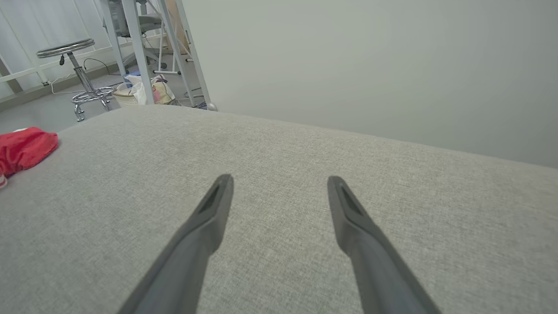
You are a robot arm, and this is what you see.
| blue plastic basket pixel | Not in view. |
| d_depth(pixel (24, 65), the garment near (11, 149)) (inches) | 71.7 |
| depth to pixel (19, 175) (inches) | 11.4 |
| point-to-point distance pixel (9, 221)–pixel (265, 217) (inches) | 10.2 |
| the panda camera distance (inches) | Can't see any panda. |
